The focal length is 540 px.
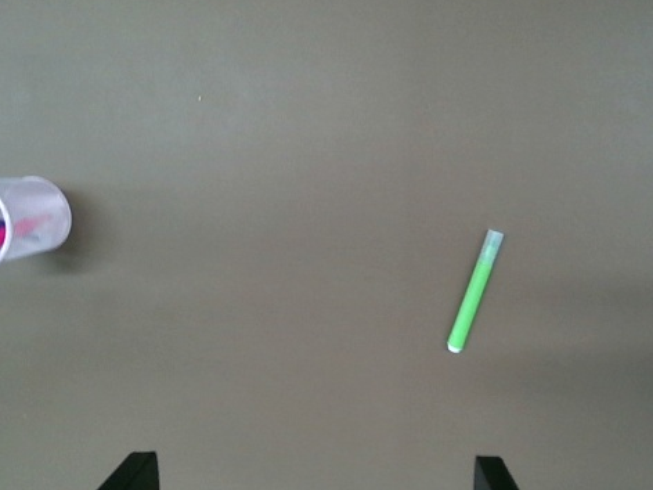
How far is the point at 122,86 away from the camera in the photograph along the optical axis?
0.574 m

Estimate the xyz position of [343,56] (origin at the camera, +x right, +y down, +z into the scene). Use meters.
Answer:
(0.018, -0.183, 0.529)

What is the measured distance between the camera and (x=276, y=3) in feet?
1.749

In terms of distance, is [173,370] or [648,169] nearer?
[648,169]

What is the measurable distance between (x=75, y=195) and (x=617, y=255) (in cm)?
57.3

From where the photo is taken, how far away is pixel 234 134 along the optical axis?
22.09 inches

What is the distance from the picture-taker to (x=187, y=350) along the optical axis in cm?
61.1

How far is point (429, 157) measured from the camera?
0.529 metres

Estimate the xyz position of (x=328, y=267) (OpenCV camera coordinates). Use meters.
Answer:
(0.003, 0.024, 0.566)

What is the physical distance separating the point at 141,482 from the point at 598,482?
0.572m

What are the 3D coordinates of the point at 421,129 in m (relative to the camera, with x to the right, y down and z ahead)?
(0.093, -0.113, 0.527)

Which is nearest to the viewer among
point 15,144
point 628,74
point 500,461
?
point 500,461

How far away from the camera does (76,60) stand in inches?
22.77

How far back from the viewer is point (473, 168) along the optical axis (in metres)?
0.523

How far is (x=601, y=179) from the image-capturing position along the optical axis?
0.503m

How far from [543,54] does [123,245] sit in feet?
1.554

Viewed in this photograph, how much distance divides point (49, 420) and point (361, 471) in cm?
38.6

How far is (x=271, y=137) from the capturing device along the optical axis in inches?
21.83

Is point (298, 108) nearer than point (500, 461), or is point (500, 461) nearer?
point (500, 461)

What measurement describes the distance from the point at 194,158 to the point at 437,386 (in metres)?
0.354

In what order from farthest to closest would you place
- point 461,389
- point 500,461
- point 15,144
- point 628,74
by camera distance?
point 15,144 → point 461,389 → point 628,74 → point 500,461

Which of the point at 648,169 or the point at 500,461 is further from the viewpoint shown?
the point at 648,169

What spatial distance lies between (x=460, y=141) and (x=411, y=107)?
0.190 feet
